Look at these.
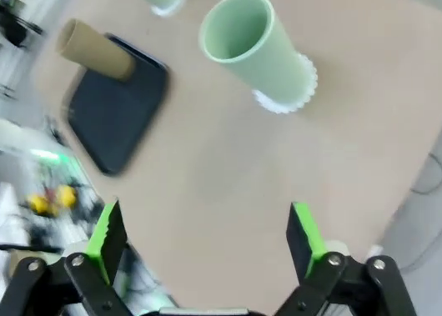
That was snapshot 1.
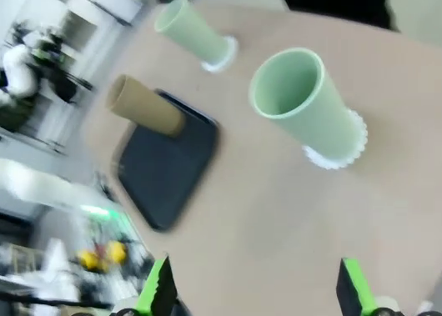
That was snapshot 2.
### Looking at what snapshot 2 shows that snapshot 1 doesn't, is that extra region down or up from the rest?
up

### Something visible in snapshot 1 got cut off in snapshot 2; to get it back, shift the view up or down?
down

